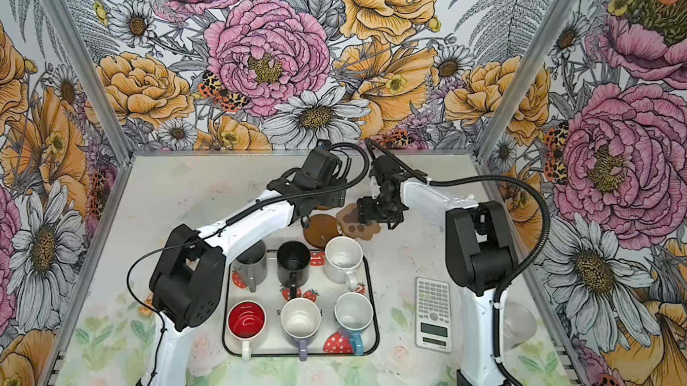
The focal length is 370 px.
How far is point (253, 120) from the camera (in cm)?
119.2
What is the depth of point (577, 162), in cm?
87.9
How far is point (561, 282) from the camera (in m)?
0.929
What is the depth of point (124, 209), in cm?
111.0
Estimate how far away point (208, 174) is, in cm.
128.0
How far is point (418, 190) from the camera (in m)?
0.742
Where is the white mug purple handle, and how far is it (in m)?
(300, 318), 0.878 m
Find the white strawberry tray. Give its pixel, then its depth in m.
(321, 314), 0.803 m
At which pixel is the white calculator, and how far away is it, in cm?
(434, 321), 86.8 cm
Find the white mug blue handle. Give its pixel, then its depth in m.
(353, 311), 0.865 m
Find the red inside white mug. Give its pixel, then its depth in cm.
(246, 320), 86.0 cm
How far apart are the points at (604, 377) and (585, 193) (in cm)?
39.7
